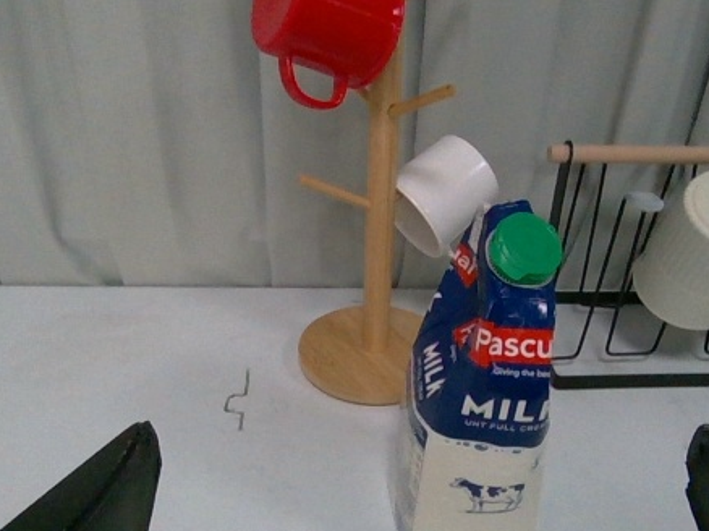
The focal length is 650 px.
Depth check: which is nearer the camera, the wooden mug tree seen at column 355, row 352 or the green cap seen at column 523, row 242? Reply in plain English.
Between the green cap seen at column 523, row 242 and the wooden mug tree seen at column 355, row 352, the nearer to the camera turns out to be the green cap.
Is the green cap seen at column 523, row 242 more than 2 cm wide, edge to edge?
yes
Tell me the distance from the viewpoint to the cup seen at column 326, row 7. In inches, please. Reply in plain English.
Seen from the camera, the cup seen at column 326, row 7 lies at a depth of 14.0 in.
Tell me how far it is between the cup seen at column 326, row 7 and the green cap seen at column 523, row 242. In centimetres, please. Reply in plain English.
A straight line from the cup seen at column 326, row 7 to the green cap seen at column 523, row 242 would be 18.0 cm long.
